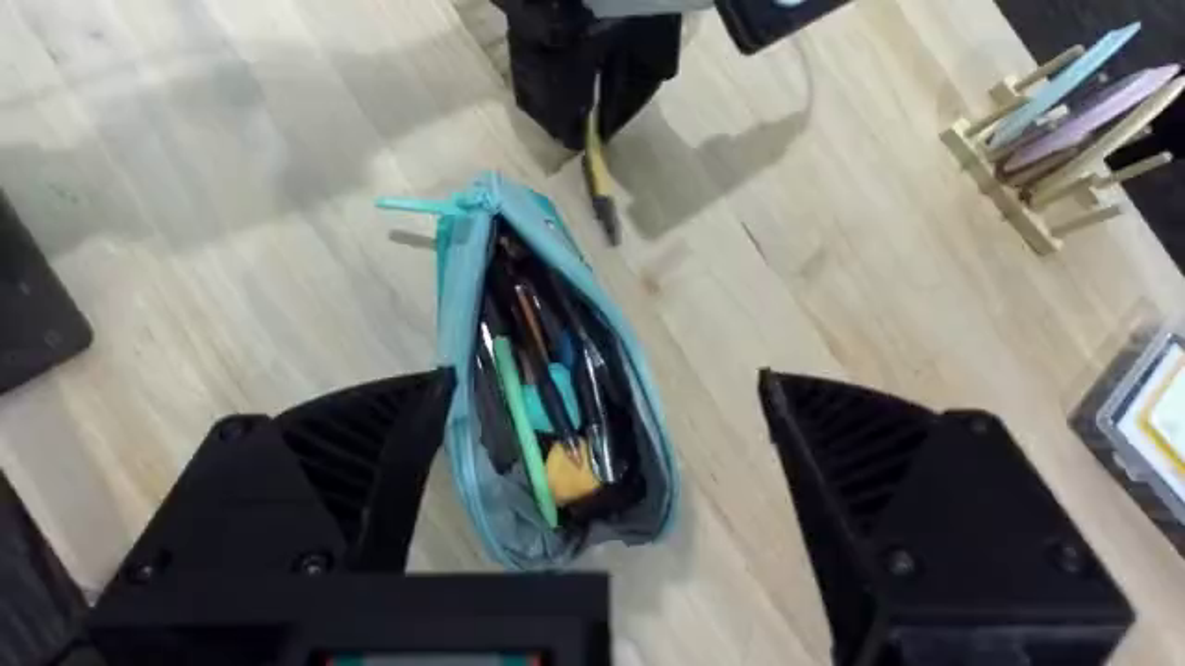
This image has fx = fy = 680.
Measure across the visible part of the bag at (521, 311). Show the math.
True span ≈ 21.8 cm
Edge pixels: (484, 177), (586, 548)
Span in pixels = sqrt((586 - 484)^2 + (548 - 177)^2) = 385 px
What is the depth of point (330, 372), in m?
0.406
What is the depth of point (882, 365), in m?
0.488
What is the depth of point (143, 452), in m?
0.377
